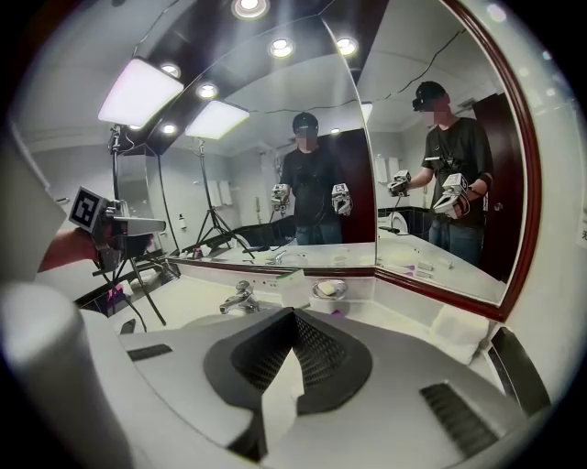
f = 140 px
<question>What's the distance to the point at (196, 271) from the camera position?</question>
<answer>About 2.4 feet.</answer>
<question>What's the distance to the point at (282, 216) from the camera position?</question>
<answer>About 8.2 feet.</answer>
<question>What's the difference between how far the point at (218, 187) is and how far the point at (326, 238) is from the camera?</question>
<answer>About 2.3 feet.</answer>
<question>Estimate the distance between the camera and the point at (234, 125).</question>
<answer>About 2.6 feet.</answer>
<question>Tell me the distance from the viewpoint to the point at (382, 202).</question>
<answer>About 6.2 feet.</answer>
